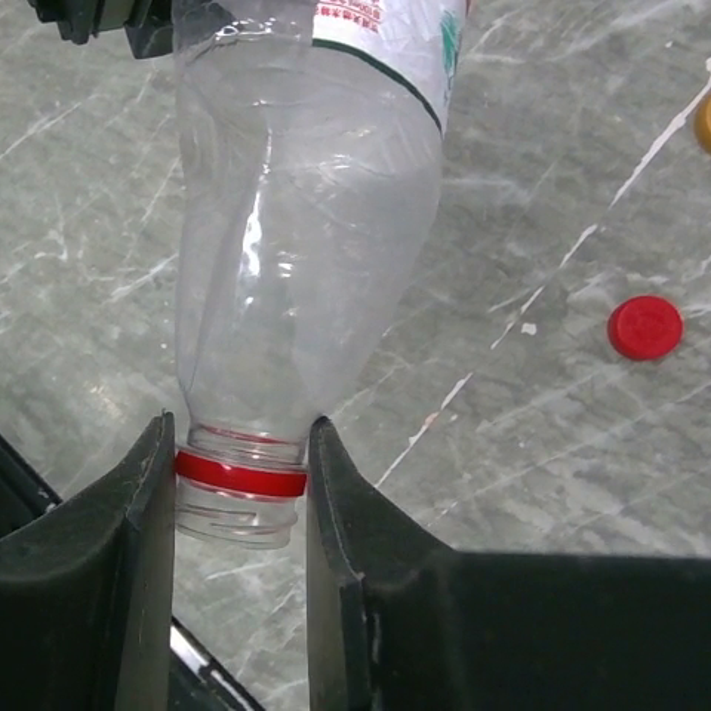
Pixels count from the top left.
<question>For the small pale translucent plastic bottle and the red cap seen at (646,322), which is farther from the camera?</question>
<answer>The red cap.</answer>
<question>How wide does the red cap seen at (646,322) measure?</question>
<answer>0.033 metres.</answer>
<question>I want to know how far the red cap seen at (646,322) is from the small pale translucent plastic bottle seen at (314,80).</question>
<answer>0.257 metres.</answer>
